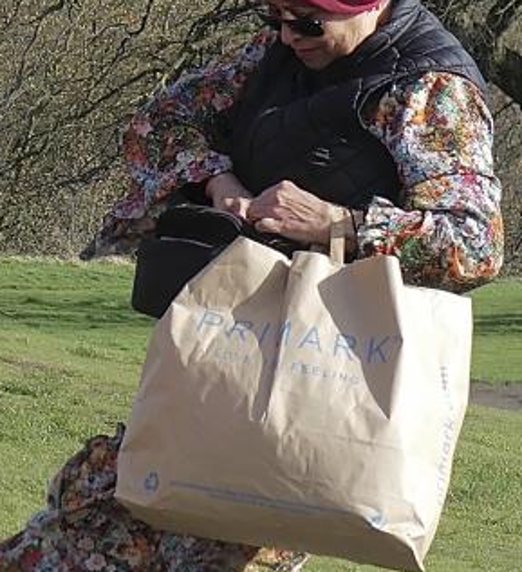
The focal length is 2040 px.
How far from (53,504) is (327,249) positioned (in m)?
0.85

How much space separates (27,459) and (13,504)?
1.91 m

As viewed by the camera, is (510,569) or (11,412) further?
(11,412)

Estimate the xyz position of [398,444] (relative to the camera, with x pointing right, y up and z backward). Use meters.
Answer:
(0.26, -0.30, -3.88)

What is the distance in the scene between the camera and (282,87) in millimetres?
4543

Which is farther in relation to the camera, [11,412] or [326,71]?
[11,412]

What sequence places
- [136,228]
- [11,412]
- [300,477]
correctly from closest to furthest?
1. [300,477]
2. [136,228]
3. [11,412]

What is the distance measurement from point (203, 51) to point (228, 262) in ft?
69.3

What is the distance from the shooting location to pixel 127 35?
84.9 ft

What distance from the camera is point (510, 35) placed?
82.6ft

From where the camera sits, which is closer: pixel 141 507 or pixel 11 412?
pixel 141 507

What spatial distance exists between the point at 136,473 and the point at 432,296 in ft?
2.23

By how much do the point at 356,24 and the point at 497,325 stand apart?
34134 millimetres

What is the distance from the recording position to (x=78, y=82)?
25687 millimetres

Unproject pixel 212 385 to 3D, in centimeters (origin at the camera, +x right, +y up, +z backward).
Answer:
(-9, -19, -395)

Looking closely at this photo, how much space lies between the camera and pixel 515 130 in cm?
3095

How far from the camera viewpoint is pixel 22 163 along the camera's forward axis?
83.9 ft

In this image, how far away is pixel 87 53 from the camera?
27.0 m

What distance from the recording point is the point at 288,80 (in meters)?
4.55

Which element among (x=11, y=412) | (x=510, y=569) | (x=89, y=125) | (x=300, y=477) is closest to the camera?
(x=300, y=477)

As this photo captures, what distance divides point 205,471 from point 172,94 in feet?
3.56

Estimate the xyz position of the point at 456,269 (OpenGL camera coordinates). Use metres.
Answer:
(0.40, 0.03, -4.22)

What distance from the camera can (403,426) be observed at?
3900 millimetres
